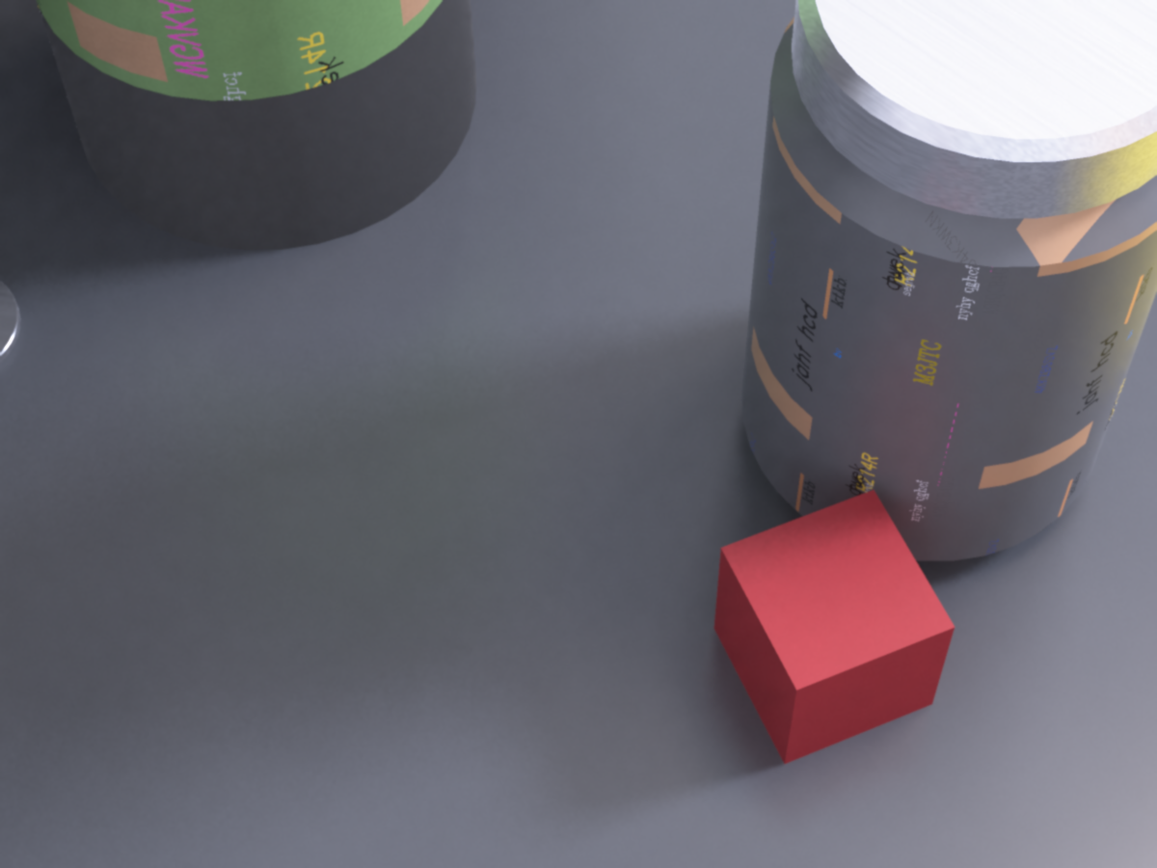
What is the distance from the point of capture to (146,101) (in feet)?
1.157

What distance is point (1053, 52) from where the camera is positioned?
26.7cm

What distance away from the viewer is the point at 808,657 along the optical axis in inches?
12.06

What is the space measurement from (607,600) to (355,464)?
5.0cm

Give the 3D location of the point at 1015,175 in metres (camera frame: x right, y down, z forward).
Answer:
(0.054, -0.032, 0.262)

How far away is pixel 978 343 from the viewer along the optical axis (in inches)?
11.32

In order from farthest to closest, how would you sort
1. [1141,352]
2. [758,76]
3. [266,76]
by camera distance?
[758,76] → [1141,352] → [266,76]

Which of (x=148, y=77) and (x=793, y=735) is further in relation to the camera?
(x=148, y=77)

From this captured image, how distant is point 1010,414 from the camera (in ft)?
0.994

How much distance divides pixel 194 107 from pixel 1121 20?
0.156 meters

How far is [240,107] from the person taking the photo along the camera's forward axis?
350mm

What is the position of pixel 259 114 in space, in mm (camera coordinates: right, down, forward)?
(-53, -53, 351)

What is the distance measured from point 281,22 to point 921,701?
147 millimetres

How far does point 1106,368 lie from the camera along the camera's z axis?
30.5cm

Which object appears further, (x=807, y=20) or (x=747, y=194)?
(x=747, y=194)

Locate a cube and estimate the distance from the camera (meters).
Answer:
(830, 625), 0.309 meters

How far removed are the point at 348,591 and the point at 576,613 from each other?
0.037m

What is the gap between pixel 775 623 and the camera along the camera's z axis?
31.0 centimetres
